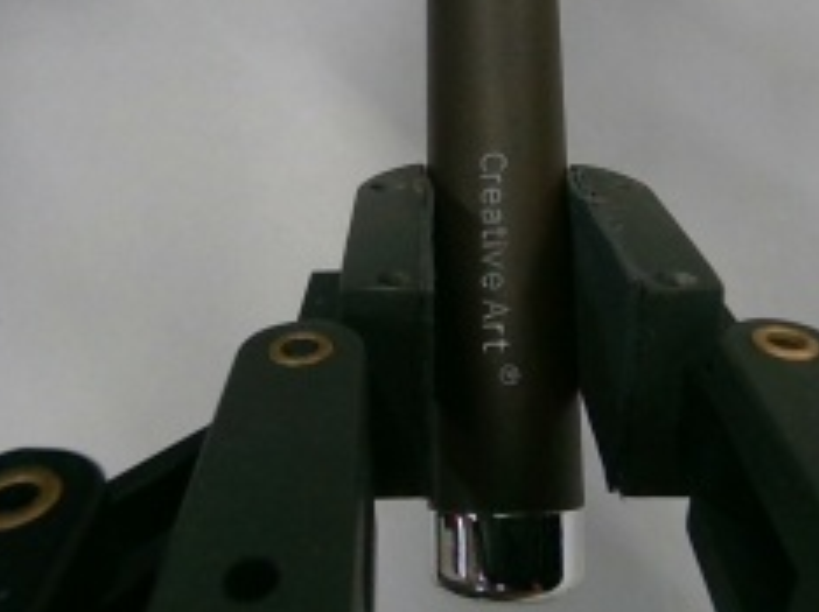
Could you tell me how long the small silver cap at (498, 554) is in the real world (meters)? I make the small silver cap at (498, 554) about 0.014 m.
Could you estimate how far the round handle at (498, 180) is from the camera (meters)? Depth: 0.083 m.
